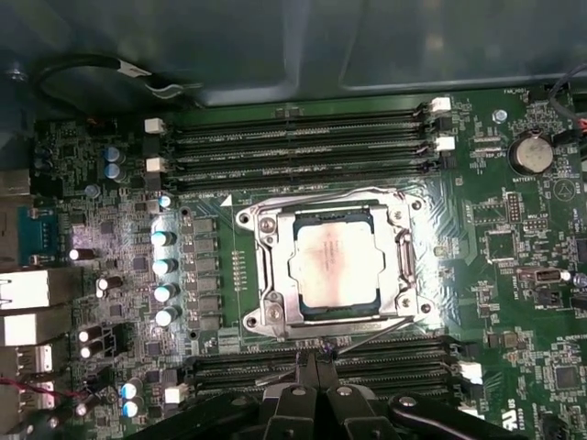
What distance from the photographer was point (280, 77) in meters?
0.18

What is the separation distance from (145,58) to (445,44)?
5.15 inches

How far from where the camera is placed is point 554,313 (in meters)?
0.20

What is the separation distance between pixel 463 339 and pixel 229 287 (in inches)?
5.17

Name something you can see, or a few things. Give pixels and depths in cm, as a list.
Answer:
- metal-framed socket (262,224): 19.4 cm
- green motherboard (495,302): 19.9 cm
- cpu (334,266): 19.1 cm

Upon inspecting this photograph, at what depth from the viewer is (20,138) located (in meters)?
0.19

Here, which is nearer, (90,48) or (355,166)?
(90,48)

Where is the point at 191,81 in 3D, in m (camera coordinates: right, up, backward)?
(-0.050, 0.072, -0.180)

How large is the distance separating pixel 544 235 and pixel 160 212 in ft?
0.70

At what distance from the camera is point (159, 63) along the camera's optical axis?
161 mm

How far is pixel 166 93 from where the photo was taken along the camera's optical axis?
182mm

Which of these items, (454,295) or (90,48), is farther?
(454,295)

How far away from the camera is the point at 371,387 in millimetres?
192

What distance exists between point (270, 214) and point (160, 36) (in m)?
0.10

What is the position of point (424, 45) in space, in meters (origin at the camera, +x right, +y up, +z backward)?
(0.058, 0.079, -0.158)

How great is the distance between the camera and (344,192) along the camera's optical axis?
19.9 cm

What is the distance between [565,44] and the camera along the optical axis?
0.17 meters

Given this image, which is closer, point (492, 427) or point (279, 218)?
point (492, 427)
